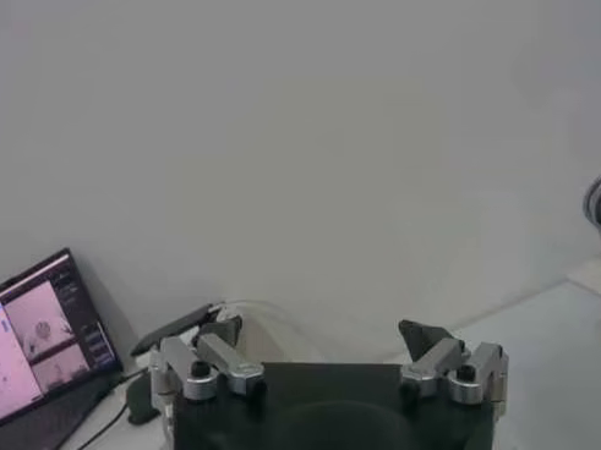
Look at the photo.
camera depth of the surface at (69, 252): 73 centimetres
the surface at (222, 22) camera range: 63 centimetres
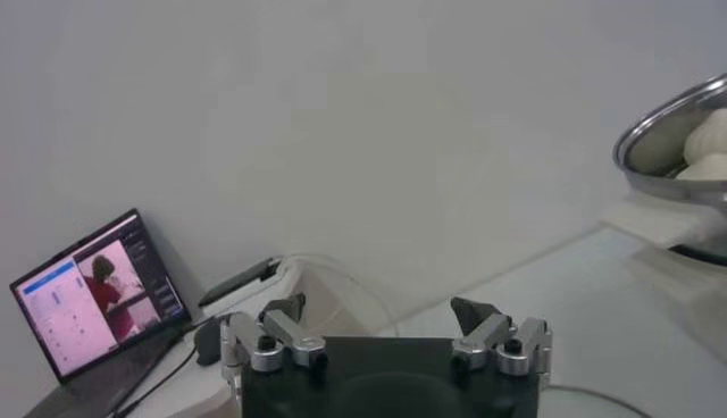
camera depth of the surface at (138, 387): 55 centimetres
the surface at (399, 182) camera range: 68 centimetres
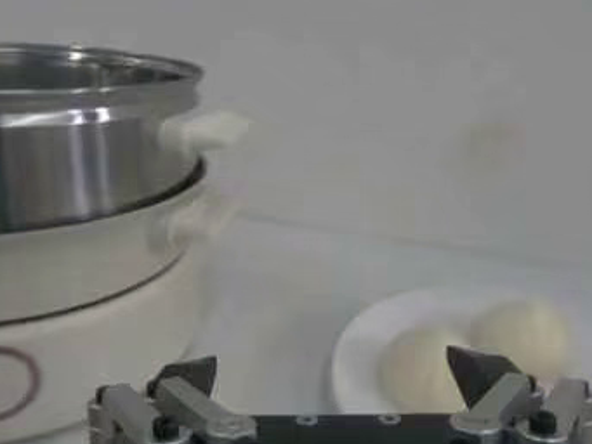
camera depth of the surface at (518, 130): 65 centimetres
the surface at (127, 221) camera range: 35 centimetres
